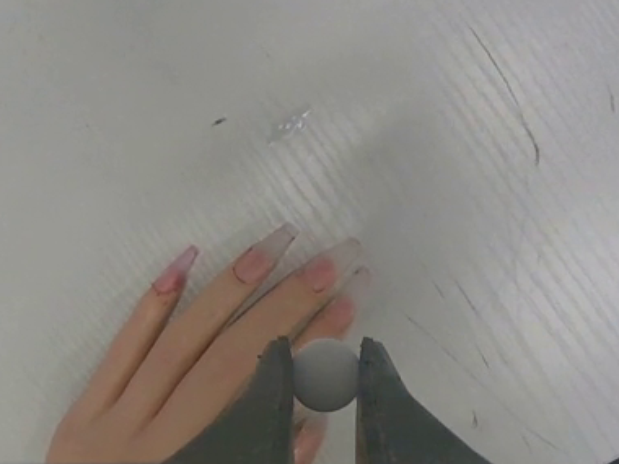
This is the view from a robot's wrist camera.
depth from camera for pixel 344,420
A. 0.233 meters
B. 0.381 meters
A
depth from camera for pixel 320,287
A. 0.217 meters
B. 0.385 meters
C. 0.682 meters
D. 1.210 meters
A
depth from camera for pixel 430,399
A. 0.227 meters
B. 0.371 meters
A
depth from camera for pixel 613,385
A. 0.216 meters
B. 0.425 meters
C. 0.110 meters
A
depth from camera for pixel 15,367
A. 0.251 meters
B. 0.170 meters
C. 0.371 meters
A
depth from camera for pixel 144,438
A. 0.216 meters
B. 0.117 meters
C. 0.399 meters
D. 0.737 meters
A
